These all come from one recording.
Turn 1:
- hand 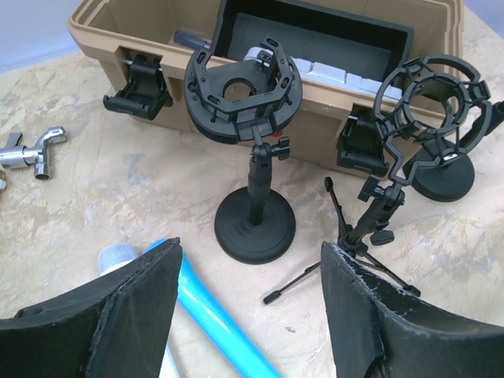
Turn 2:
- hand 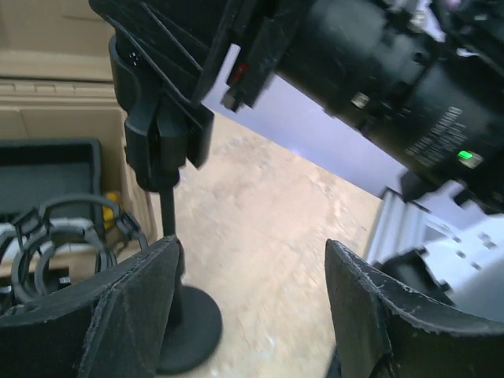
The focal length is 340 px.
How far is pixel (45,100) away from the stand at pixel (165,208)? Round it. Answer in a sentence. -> It's about 24 cm.
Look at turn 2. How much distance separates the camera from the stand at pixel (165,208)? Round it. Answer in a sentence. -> It's roughly 28 cm from the lens.
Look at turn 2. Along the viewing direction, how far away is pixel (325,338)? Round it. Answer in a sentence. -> It's roughly 46 cm from the lens.
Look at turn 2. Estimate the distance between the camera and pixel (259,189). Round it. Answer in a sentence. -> The camera is 62 cm from pixel (259,189).
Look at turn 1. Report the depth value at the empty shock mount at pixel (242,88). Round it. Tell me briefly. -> Roughly 37 cm.
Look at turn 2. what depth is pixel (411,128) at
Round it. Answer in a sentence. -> It's about 15 cm away.
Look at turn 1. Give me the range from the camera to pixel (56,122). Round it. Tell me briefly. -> Approximately 53 cm.
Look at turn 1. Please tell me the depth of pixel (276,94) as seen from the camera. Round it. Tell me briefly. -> 29 cm, roughly.
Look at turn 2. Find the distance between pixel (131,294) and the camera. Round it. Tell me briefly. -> 10 cm.
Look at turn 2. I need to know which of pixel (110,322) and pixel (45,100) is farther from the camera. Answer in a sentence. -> My answer is pixel (45,100).
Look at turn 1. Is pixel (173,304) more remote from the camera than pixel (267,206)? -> no
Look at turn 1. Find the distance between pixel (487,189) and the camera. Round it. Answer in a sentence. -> Pixel (487,189) sits about 50 cm away.
